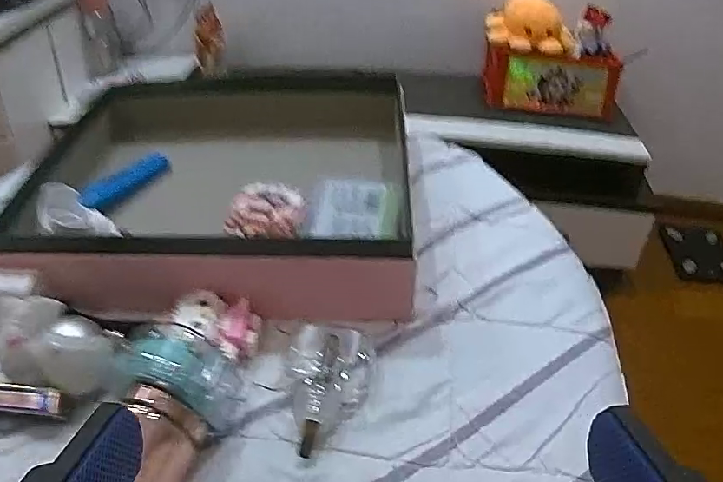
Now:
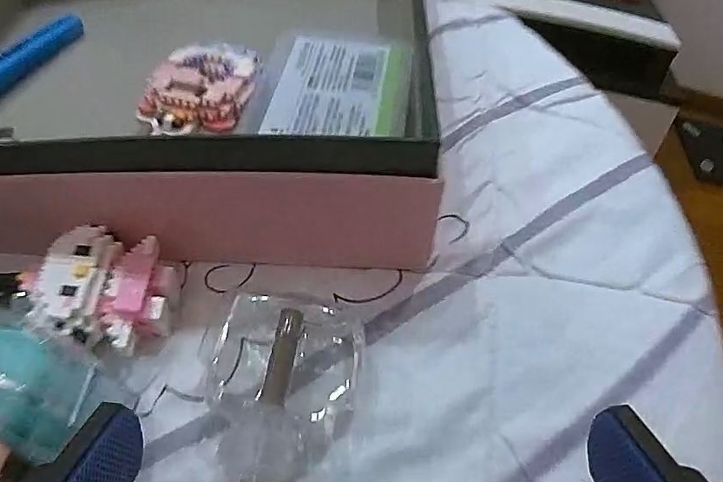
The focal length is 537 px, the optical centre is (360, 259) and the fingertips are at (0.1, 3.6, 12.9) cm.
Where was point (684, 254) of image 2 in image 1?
[586, 305]
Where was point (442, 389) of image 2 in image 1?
[421, 381]
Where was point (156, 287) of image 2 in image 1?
[251, 327]
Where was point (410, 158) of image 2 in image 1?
[399, 249]
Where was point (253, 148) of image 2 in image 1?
[304, 245]
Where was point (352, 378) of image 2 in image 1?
[368, 376]
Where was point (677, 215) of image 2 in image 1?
[582, 281]
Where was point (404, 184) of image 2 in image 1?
[396, 264]
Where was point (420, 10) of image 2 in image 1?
[405, 162]
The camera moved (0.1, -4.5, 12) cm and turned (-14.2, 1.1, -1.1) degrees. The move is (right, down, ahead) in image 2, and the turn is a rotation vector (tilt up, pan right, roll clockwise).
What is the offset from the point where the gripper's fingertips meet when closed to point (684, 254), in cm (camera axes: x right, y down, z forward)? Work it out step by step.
In image 1: (586, 305)
Lens distortion: too large to triangulate
Estimated depth ≈ 19.6 cm
Right of the camera ≈ 13.6 cm
Down from the camera ≈ -0.2 cm
Offset = (right, down, depth) - fingertips = (13.6, -0.2, 19.6) - (0.1, 3.6, 12.9) = (13.5, -3.8, 6.7) cm
If I closed now, would that point be between the fingertips? no
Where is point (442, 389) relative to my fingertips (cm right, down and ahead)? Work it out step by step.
In image 1: (421, 381)
Lens distortion: small
With the camera's turn undone = (421, 381) rotated by (14.2, -1.1, 1.1) degrees = (408, 247)
Disparity in y = 247 - 389 = -142 px
Pixels from centre = 247 - 259 = -12 px
Depth = (focal length * move down - pixels from centre * move ahead) / disparity = (537 * (-4.5) - (-12) * 12) / (-142) = (-2416.5 - (-144)) / (-142) = -2272.5 / (-142) = 16.0 cm
Right of the camera = (x - centre x) * depth / focal length = (442 - 360) * 16.0 / 537 = 2.4 cm
Down from the camera = (y - centre y) * depth / focal length = (389 - 259) * 16.0 / 537 = 3.9 cm
Offset = (right, down, depth) - fingertips = (2.4, 3.9, 16.0) - (0.1, 3.6, 12.9) = (2.3, 0.3, 3.1) cm
If I closed now, would that point be between the fingertips? no
